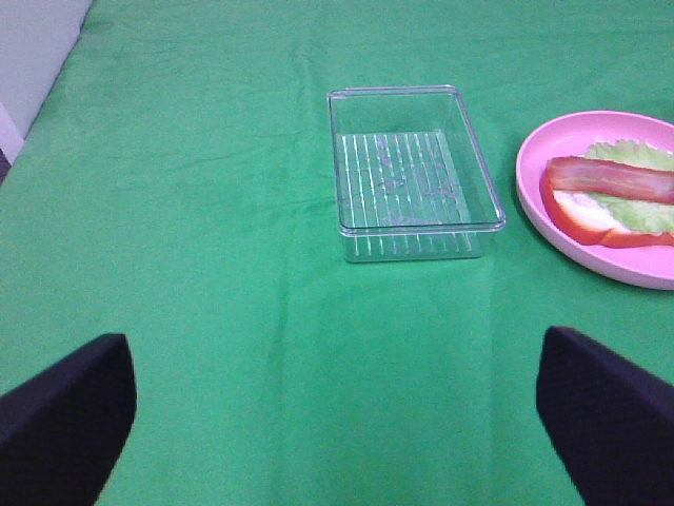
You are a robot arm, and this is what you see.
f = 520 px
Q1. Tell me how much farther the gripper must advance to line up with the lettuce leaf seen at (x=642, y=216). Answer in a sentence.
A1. The axial distance from the jaws to the lettuce leaf seen at (x=642, y=216) is 31.6 cm.

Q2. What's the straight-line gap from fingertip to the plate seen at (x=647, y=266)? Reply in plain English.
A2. Distance from the fingertips to the plate seen at (x=647, y=266): 40.9 cm.

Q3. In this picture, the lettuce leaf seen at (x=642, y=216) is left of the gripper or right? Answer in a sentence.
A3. Relative to the end effector, the lettuce leaf seen at (x=642, y=216) falls on the right.

